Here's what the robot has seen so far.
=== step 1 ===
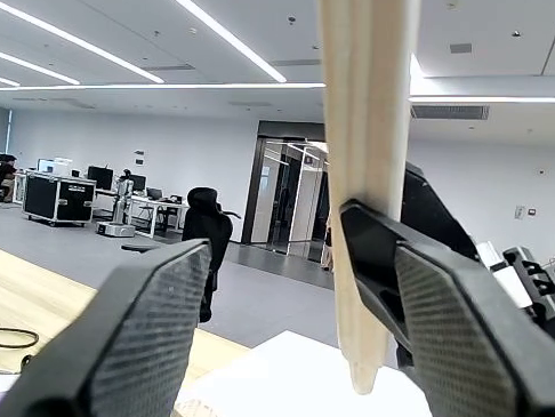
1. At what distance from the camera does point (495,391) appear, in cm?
5.0 cm
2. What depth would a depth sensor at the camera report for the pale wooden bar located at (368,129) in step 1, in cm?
10.2 cm
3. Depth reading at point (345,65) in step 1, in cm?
9.7 cm
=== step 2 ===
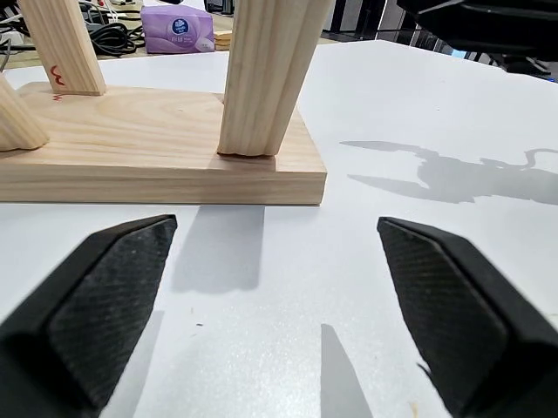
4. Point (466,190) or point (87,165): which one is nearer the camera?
Point (87,165)
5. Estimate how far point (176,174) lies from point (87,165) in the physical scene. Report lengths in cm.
4.8 cm
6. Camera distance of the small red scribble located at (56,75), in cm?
21.1 cm
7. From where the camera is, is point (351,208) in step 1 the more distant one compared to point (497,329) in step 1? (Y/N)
Y
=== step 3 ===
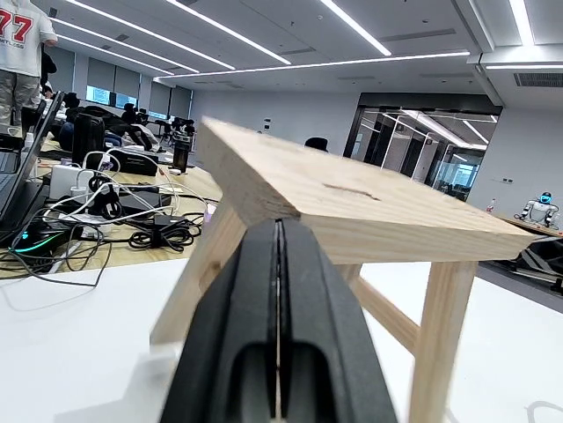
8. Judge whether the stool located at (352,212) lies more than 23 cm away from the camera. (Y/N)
N
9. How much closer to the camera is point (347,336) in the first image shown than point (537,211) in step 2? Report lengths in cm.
6.1 cm
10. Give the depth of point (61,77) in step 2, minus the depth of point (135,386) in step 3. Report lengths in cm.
-4.6 cm
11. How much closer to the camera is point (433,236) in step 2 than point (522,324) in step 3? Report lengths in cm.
54.0 cm
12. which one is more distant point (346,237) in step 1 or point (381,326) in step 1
Point (381,326) in step 1
